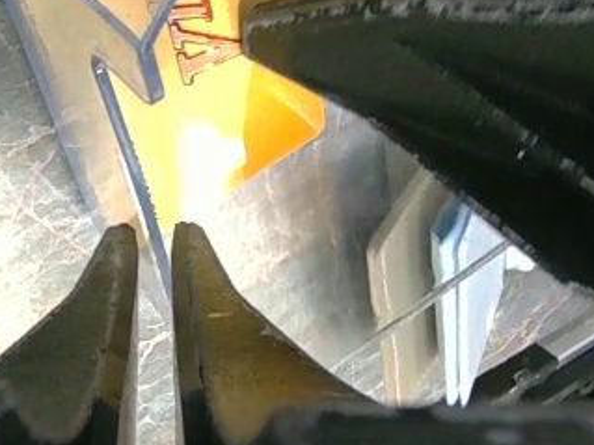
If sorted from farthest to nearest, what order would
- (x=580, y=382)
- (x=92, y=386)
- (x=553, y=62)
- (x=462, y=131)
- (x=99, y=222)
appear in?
(x=580, y=382), (x=99, y=222), (x=462, y=131), (x=553, y=62), (x=92, y=386)

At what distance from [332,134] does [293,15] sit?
80mm

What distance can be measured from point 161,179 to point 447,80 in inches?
2.72

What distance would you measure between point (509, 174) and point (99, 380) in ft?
0.301

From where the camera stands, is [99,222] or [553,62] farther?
[99,222]

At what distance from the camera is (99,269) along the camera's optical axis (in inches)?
4.66

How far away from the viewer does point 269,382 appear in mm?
81

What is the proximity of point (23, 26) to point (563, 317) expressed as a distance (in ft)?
1.142

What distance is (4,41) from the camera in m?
0.142

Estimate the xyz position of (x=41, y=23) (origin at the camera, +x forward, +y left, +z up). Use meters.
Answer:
(0.144, 0.048, 0.037)

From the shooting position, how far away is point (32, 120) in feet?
0.513

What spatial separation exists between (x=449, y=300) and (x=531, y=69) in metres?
0.140

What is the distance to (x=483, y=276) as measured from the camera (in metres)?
0.266

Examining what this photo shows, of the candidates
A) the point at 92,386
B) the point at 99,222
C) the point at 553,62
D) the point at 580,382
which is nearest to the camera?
the point at 92,386

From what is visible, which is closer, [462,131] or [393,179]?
[462,131]

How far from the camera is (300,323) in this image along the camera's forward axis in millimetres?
271

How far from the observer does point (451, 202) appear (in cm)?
23.7

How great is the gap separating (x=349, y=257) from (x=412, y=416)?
0.231 metres

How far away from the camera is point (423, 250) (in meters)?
0.242

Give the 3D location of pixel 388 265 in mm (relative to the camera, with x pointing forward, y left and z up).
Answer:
(233, -24, -11)

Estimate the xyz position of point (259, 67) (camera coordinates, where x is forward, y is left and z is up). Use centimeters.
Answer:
(17.0, 0.8, 3.3)

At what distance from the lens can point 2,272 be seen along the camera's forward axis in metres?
0.176

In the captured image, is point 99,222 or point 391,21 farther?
point 99,222
